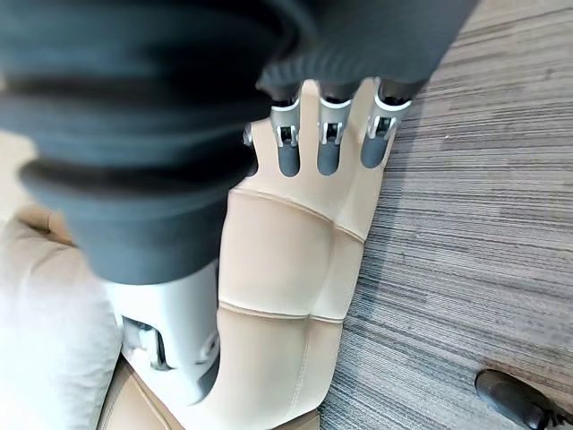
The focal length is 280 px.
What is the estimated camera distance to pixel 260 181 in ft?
1.509

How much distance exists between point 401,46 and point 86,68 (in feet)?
0.210

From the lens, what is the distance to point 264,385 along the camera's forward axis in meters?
0.425

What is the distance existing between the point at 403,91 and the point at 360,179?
571 millimetres

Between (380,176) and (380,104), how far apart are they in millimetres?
674

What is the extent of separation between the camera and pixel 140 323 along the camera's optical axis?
0.083m

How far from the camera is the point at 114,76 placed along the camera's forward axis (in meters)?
0.043

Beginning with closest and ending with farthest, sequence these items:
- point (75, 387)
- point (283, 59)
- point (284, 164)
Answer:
point (283, 59)
point (284, 164)
point (75, 387)

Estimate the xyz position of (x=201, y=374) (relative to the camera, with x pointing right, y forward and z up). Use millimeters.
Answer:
(-27, 106, -55)

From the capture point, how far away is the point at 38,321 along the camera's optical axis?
0.529 meters

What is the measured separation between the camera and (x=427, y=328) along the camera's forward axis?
0.624 meters

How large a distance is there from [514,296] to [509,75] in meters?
0.478

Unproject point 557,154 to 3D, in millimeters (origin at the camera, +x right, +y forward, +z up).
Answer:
(548, 541, 144)

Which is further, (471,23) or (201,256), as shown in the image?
(471,23)

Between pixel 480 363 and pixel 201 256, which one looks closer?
pixel 201 256

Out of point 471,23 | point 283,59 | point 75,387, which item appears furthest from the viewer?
point 471,23

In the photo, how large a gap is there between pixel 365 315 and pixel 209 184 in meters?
0.731

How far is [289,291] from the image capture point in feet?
1.513

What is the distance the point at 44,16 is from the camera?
0.033 metres

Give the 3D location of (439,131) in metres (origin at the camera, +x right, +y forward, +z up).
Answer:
(0.403, 0.691, 0.238)

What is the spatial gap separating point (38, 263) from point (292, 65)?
73.1 cm

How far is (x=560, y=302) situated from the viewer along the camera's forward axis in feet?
1.634

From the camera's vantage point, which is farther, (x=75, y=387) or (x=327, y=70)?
(x=75, y=387)
